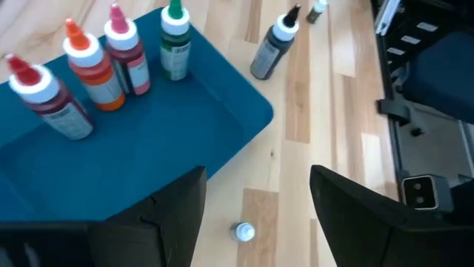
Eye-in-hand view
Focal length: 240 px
A vertical line sweeps across the photo from left to right. Which does it reach last, the red-capped food coloring bottle located at <41, 90> or the white cap located at <175, 27>?

The white cap

If only the right half of the picture were kept, would the red-capped food coloring bottle located at <41, 90> be cropped out?

Yes

A curtain is lowered over the photo from its top edge. Which of the white cap located at <175, 27> or the red-capped food coloring bottle located at <41, 90> gets covered first?

The white cap

If a perception system reported the white cap located at <175, 27>'s side relative to the gripper in the camera view with left and right swapped by a bug, which side would it report, left or right?

Right

